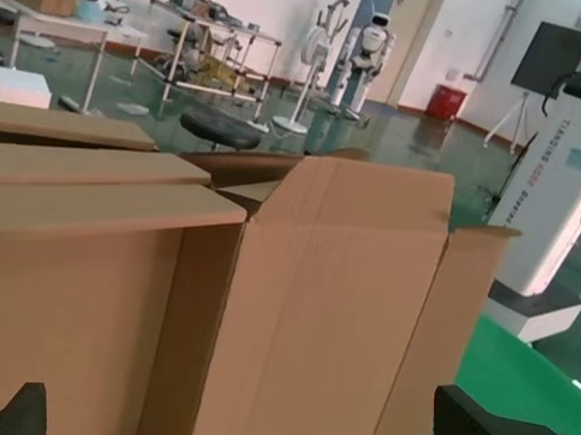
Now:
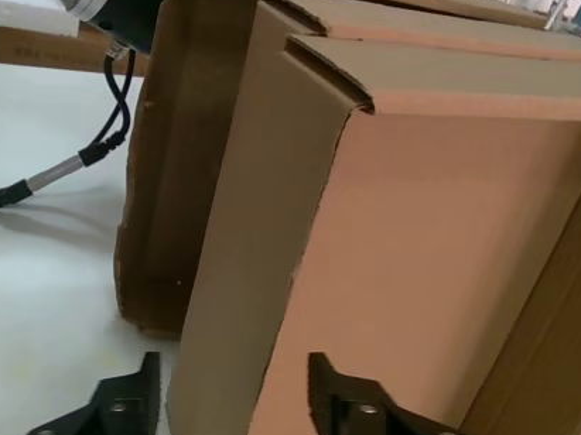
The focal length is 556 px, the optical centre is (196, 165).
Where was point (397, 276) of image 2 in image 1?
[37, 344]
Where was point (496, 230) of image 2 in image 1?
[113, 300]
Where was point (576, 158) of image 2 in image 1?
[161, 244]
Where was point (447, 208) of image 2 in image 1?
[66, 290]
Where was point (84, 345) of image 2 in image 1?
out of view
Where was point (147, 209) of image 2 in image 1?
out of view
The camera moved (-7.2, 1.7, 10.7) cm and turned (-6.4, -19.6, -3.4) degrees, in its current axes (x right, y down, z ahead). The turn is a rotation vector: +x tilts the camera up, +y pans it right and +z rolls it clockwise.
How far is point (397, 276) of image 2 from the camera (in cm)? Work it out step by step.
Same point in image 1: (37, 344)
Lens distortion: small
With the camera's turn undone = (37, 344) rotated by (6.4, 19.6, 3.4) degrees = (225, 268)
Parallax in x = 225 − 397 = -172 px
Pixels from centre = 225 − 196 = 29 px
Depth = (focal length × move right − pixels from centre × move ahead) ÷ parallax = (556 × (-7.2) − 29 × 10.7) ÷ (-172) = (-4003.2 − 310.3) ÷ (-172) = -4313.5 ÷ (-172) = 25.1 cm
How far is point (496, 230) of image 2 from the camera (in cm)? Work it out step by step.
Same point in image 1: (113, 300)
Lens distortion: small
With the camera's turn undone = (113, 300) rotated by (6.4, 19.6, 3.4) degrees = (299, 236)
Parallax in x = 299 − 496 = -197 px
Pixels from centre = 299 − 196 = 103 px
Depth = (focal length × move right − pixels from centre × move ahead) ÷ parallax = (556 × (-7.2) − 103 × 10.7) ÷ (-197) = (-4003.2 − 1102.1) ÷ (-197) = -5105.3 ÷ (-197) = 25.9 cm
